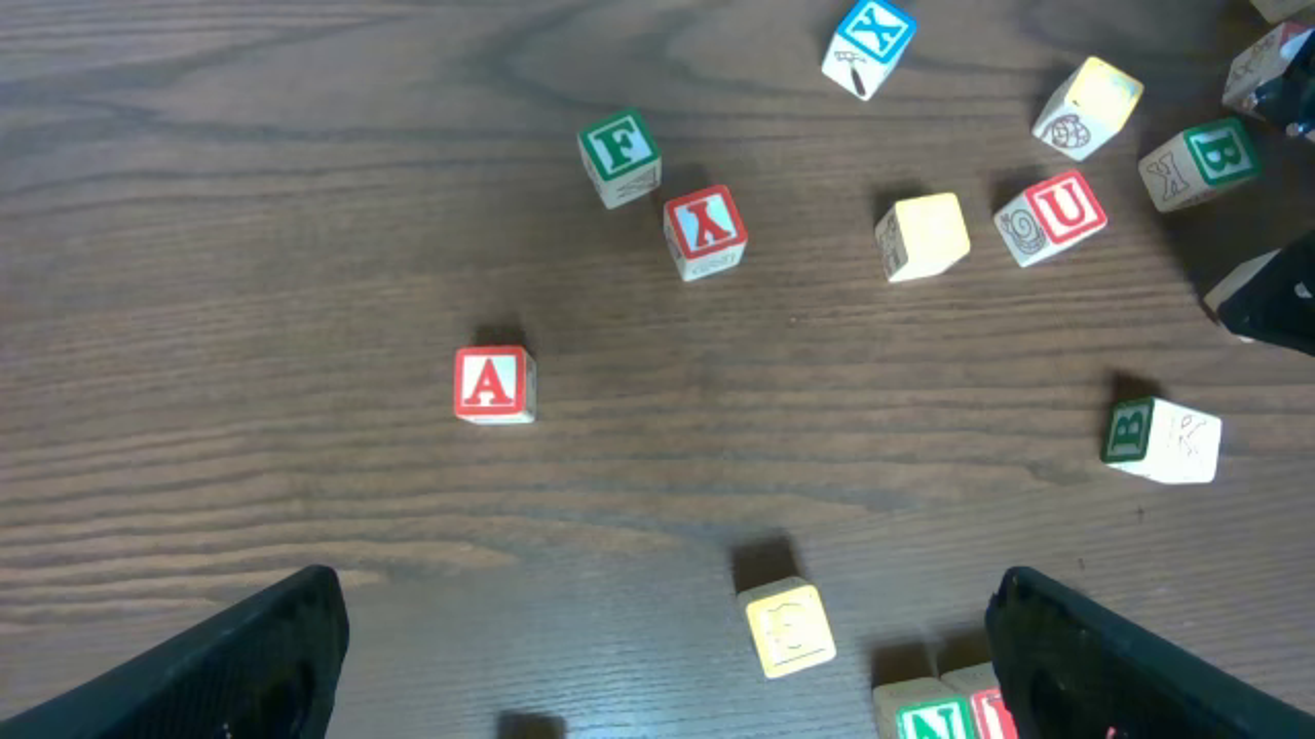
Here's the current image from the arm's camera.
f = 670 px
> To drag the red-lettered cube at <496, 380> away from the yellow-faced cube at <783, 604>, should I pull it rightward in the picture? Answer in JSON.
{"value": "no"}
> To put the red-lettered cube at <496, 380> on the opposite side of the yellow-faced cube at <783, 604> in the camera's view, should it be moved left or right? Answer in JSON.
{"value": "right"}
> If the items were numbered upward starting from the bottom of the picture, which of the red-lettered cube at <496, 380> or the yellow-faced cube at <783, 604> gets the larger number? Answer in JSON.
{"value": "the red-lettered cube"}
